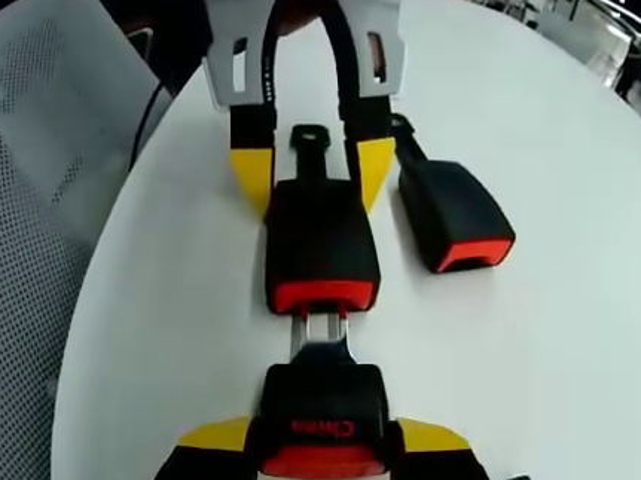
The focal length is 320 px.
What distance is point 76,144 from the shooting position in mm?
189

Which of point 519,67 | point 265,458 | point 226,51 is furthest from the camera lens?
point 519,67

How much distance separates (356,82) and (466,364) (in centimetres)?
15.8

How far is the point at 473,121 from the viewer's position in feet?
0.947

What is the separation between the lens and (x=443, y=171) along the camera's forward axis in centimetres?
18.8

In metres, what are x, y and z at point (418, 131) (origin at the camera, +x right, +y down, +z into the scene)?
(0.087, -0.098, 0.262)

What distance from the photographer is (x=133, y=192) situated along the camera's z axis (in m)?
0.206

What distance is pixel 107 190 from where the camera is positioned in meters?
0.217

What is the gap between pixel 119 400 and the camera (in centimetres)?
12.2

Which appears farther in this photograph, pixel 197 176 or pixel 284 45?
pixel 284 45

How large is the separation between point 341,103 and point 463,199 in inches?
3.47

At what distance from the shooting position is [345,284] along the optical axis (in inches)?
5.43

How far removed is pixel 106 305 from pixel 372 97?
7.48 inches

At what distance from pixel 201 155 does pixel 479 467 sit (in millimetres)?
252

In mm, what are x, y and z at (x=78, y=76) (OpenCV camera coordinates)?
(-201, -146, 181)

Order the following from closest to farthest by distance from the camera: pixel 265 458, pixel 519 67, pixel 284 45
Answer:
pixel 265 458 → pixel 284 45 → pixel 519 67

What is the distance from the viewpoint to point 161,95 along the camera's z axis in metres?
0.284

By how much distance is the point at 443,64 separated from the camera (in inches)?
15.12

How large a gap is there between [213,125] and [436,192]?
0.193 m

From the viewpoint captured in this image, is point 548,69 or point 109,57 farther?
point 548,69

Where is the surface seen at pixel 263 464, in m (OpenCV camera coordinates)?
(-0.020, 0.081, 0.092)

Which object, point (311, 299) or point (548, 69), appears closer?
point (311, 299)

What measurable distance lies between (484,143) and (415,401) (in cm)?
24.3
